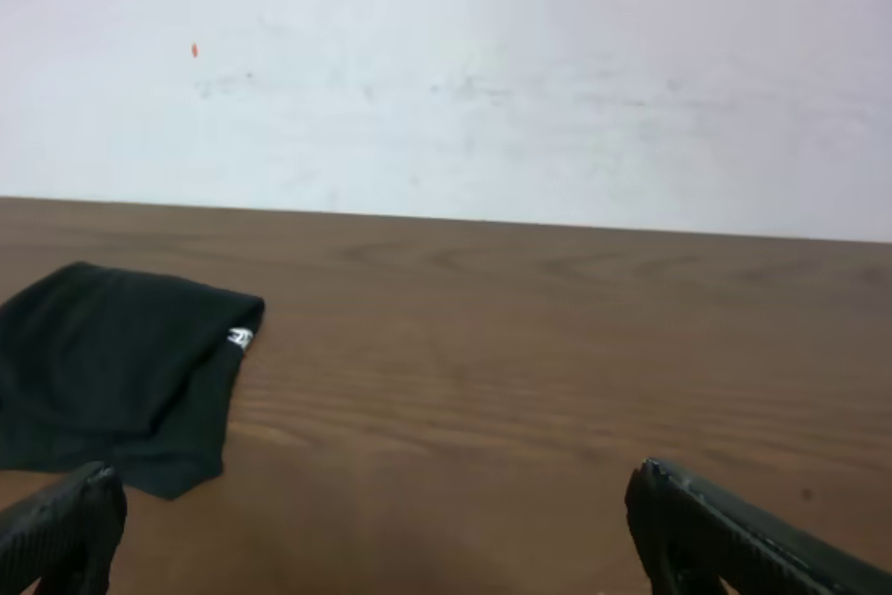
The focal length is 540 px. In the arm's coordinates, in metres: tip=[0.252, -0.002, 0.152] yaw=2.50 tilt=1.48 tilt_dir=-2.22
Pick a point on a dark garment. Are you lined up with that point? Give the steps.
Dark garment: pixel (90, 379)
Going straight down, the gripper lands: below the image
Error right in the image ≈ -0.165 m
Error up in the image ≈ 0.184 m
Image right, in the arm's axes = (cos(yaw), sin(yaw)) = (cos(2.50), sin(2.50)) = (-0.801, 0.598)
Image up, in the arm's axes = (-sin(yaw), cos(yaw)) = (-0.598, -0.801)
Move = error right * image right + error up * image up = -0.165 * (-0.801, 0.598) + 0.184 * (-0.598, -0.801) = (0.022, -0.246) m
Target = tip + move = (0.252, -0.002) + (0.022, -0.246) = (0.274, -0.248) m
Length of the move = sqrt(0.022^2 + (-0.246)^2) = 0.247 m
Lined up (within 0.02 m)? 0.247 >= 0.02, so no
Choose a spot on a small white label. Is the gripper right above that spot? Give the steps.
Small white label: pixel (240, 336)
Going straight down, the gripper lands: below the image
Error right in the image ≈ -0.091 m
Error up in the image ≈ 0.253 m
Image right, in the arm's axes = (cos(yaw), sin(yaw)) = (cos(2.50), sin(2.50)) = (-0.801, 0.598)
Image up, in the arm's axes = (-sin(yaw), cos(yaw)) = (-0.598, -0.801)
Move = error right * image right + error up * image up = -0.091 * (-0.801, 0.598) + 0.253 * (-0.598, -0.801) = (-0.078, -0.257) m
Target = tip + move = (0.252, -0.002) + (-0.078, -0.257) = (0.174, -0.259) m
Length of the move = sqrt((-0.078)^2 + (-0.257)^2) = 0.269 m
Lined up (within 0.02 m)? 0.269 >= 0.02, so no
